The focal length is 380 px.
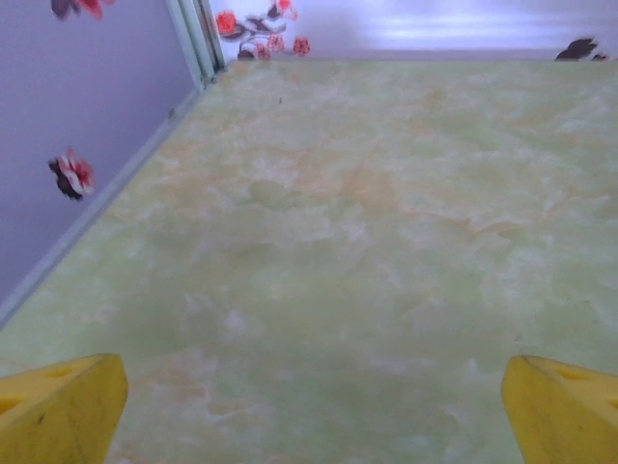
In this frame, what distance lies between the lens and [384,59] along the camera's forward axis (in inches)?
16.43

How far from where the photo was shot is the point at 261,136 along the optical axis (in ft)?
1.035

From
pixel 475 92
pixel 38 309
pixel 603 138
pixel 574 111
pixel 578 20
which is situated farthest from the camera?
pixel 578 20

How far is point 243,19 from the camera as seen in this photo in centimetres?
43.5

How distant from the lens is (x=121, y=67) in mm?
360

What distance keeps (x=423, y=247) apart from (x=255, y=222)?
10.6 centimetres

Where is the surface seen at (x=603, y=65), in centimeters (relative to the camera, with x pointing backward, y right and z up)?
(-33.0, 25.8, 14.6)

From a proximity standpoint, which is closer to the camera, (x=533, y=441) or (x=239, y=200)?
(x=533, y=441)

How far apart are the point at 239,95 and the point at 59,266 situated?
8.74 inches

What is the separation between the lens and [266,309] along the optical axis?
0.201 m

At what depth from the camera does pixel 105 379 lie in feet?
0.281

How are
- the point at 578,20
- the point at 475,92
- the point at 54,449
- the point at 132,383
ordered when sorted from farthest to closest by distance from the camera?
the point at 578,20
the point at 475,92
the point at 132,383
the point at 54,449

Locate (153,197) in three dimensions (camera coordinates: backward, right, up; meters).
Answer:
(-0.277, -0.114, 0.025)

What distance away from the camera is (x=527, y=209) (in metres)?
0.228

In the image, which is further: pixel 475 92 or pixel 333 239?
pixel 475 92

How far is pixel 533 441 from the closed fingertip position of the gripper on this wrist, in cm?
5.2

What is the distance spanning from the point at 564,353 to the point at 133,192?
0.284 m

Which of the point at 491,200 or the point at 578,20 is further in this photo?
the point at 578,20

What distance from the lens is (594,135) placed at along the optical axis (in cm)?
26.7

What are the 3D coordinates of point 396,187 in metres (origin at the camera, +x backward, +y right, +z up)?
(-0.254, 0.058, 0.030)

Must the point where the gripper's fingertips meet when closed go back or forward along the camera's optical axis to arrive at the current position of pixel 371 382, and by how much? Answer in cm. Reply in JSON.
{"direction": "forward", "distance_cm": 7.4}

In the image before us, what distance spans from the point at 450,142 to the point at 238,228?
0.549 feet

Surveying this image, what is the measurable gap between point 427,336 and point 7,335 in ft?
0.742

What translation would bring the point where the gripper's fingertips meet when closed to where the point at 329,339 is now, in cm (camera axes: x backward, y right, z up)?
(-9.0, 0.9, -2.3)

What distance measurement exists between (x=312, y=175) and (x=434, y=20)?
24.1 cm

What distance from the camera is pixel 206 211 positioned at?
260 millimetres

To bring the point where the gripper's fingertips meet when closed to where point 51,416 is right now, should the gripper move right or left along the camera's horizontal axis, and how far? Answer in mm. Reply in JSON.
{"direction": "left", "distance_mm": 48}
